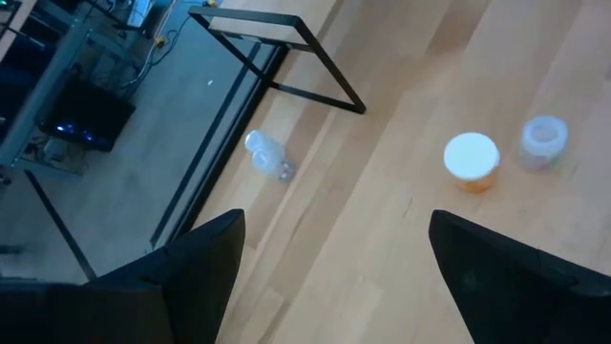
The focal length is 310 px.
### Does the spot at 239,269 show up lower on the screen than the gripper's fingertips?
Yes.

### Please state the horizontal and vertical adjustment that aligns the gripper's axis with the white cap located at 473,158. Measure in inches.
To line the gripper up with the white cap located at 473,158 in its own frame, it should move 5.5 inches to the right and 1.0 inches down.

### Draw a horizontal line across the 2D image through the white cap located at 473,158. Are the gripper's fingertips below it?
Yes.

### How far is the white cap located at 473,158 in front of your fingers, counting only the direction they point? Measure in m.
0.174 metres along the approach axis.

